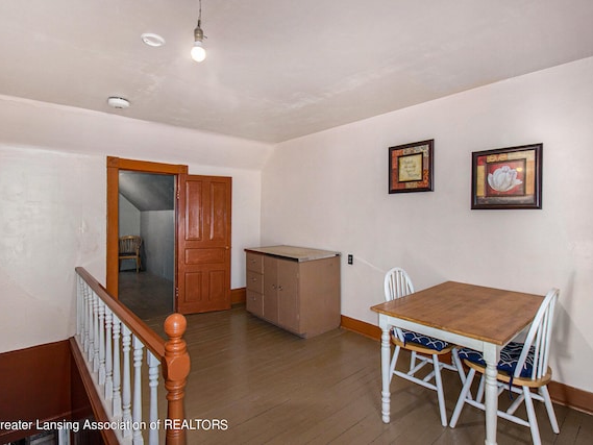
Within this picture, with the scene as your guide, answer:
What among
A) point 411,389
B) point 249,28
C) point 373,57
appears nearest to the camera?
point 249,28

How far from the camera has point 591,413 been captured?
7.43 feet

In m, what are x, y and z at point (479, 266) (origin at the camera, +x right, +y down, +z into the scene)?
(1.61, 0.39, 2.80)

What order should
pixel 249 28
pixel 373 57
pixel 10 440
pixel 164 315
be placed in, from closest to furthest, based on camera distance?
1. pixel 249 28
2. pixel 373 57
3. pixel 10 440
4. pixel 164 315

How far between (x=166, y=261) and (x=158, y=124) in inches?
161

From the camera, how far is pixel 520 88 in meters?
2.57

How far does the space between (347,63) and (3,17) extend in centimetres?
207

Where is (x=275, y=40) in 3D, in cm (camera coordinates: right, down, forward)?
(-13, -114, 196)

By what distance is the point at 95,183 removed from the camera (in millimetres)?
3845

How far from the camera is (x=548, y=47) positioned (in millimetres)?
2125

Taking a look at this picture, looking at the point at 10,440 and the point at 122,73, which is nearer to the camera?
the point at 122,73

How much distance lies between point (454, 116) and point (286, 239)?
9.10 feet

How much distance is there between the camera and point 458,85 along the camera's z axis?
275cm

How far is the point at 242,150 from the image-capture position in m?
4.77

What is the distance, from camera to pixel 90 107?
321 centimetres

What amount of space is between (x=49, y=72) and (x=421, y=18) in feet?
8.78

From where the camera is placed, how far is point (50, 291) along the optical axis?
140 inches

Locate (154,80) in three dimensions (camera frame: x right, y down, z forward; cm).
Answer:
(-117, -117, 257)

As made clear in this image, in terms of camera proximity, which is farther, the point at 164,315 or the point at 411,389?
the point at 164,315

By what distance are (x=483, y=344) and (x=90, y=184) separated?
4.26 m

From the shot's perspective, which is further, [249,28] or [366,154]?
[366,154]

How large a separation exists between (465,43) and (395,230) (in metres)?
1.85

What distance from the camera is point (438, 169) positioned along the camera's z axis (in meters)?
3.09
